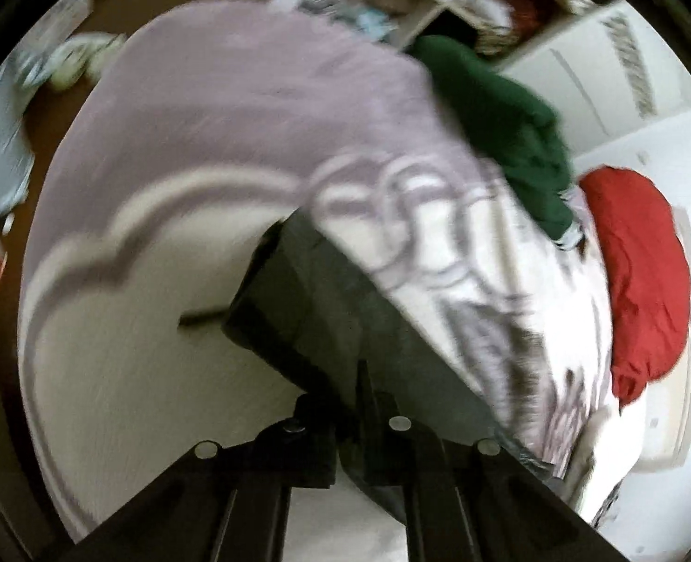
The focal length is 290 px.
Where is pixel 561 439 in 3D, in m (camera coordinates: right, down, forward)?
(0.344, 0.244, 0.299)

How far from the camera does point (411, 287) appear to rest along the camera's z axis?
7.94 inches

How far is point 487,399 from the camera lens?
0.693 feet

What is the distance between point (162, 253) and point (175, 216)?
0.022 meters

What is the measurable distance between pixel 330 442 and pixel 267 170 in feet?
0.524

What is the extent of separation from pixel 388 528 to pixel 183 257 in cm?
22.0

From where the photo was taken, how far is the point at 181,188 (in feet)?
0.457

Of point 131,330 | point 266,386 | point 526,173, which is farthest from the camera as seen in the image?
point 526,173

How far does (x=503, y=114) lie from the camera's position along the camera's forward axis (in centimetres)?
25.9

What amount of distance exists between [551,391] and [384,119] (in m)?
0.384

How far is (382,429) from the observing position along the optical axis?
0.078 m

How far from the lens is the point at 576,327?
37.8cm

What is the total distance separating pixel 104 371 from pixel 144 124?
0.503 feet

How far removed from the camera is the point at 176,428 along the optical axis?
4.27 inches

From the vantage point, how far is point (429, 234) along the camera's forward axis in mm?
227

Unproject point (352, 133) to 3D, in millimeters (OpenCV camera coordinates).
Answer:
(7, -125, 219)

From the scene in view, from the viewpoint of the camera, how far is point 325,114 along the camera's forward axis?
21.0 centimetres

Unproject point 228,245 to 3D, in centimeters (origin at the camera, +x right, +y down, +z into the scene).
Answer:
(-6.4, -2.0, 14.6)

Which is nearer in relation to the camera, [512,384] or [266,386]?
[266,386]

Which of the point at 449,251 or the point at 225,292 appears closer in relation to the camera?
the point at 225,292

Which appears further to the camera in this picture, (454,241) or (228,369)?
(454,241)

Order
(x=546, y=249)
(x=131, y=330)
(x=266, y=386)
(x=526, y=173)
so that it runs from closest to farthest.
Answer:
(x=131, y=330)
(x=266, y=386)
(x=526, y=173)
(x=546, y=249)

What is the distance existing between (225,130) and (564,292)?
0.503 m
